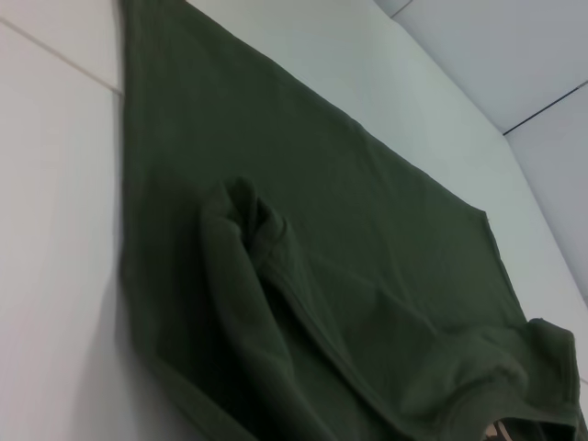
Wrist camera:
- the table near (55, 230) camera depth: 22.9 cm
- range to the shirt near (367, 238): 43.4 cm
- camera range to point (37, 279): 21.2 cm
